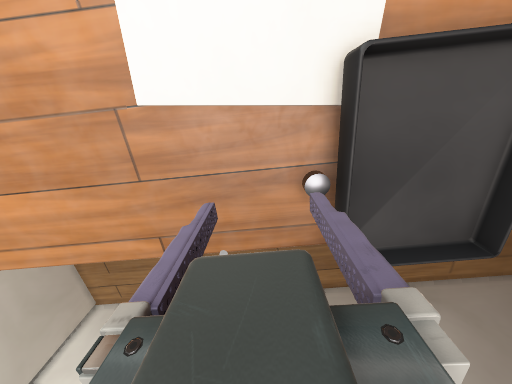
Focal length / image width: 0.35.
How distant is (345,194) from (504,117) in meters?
0.25

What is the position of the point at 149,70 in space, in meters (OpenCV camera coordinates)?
(-0.140, -0.160, 0.254)

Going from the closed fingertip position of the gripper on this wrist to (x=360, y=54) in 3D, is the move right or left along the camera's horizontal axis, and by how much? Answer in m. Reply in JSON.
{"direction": "right", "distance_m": 0.108}

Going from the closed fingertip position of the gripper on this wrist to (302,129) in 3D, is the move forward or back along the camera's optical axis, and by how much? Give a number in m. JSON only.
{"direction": "forward", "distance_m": 0.116}

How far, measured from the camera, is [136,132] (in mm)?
286

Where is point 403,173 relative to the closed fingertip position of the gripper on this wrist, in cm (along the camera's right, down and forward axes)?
(22.5, -4.1, 13.3)

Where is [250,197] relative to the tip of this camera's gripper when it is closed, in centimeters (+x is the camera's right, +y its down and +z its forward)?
(-1.5, -0.3, 15.8)

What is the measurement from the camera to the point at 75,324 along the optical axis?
131.7cm

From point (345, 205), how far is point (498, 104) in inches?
9.73

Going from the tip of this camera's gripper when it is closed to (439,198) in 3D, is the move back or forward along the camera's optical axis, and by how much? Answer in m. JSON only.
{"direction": "forward", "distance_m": 0.150}

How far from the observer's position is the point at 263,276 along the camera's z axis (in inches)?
1.63

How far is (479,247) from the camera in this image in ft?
1.10

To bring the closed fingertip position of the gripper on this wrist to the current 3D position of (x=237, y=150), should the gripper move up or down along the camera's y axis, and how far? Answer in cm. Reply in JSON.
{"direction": "up", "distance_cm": 7.6}

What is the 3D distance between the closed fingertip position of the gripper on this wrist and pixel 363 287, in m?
0.10

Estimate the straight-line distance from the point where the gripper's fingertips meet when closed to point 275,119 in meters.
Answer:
0.16

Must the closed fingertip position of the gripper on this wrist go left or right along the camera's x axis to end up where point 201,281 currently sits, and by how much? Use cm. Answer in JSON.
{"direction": "left", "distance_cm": 1.7}

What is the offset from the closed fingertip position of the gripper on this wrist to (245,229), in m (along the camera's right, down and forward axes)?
(-0.025, 0.056, 0.182)

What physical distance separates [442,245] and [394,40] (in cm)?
35.1

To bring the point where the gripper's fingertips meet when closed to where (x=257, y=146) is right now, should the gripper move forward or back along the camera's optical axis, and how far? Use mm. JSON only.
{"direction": "forward", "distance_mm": 126}

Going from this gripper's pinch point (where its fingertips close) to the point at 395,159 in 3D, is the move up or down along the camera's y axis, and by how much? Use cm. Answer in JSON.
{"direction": "up", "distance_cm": 6.2}
